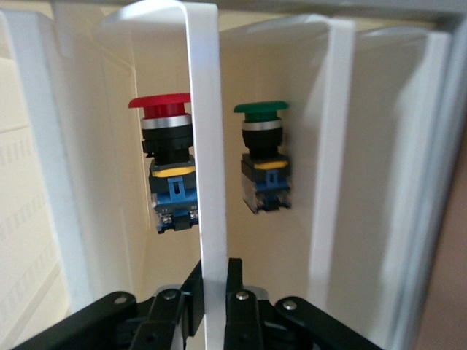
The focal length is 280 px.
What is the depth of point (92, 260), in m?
0.146
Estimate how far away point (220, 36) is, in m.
0.164
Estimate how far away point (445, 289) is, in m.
0.184
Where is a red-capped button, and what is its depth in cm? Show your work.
Pixel: (159, 106)
Edges: (158, 95), (160, 117)
Size in the image = √((160 - 158)² + (117 - 95)²) = 22 px
Real size ≈ 1.2 cm
Distance = focal length × real size / size in the image = 280 × 1.2 / 22 = 15.3 cm
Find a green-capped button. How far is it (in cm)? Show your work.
Pixel: (257, 112)
Edges: (260, 102), (262, 121)
Size in the image = √((262 - 260)² + (121 - 102)²) = 19 px
Real size ≈ 1.3 cm
Distance = focal length × real size / size in the image = 280 × 1.3 / 19 = 19.2 cm
